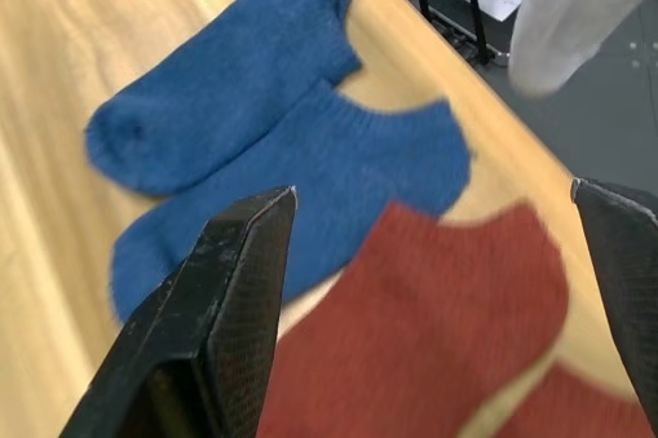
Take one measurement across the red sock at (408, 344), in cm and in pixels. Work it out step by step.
Real size ≈ 8.1 cm
Opposite edges: (335, 285), (482, 404)
Apparent size = √((482 − 335)² + (404 − 285)²) = 189 px
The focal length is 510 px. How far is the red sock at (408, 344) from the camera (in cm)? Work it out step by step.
Depth = focal length × real size / apparent size = 510 × 8.1 / 189 = 21.9 cm
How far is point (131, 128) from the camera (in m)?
0.270
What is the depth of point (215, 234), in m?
0.077
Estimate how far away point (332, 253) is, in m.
0.239
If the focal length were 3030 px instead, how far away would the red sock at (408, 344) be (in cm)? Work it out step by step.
Depth = focal length × real size / apparent size = 3030 × 8.1 / 189 = 129.9 cm
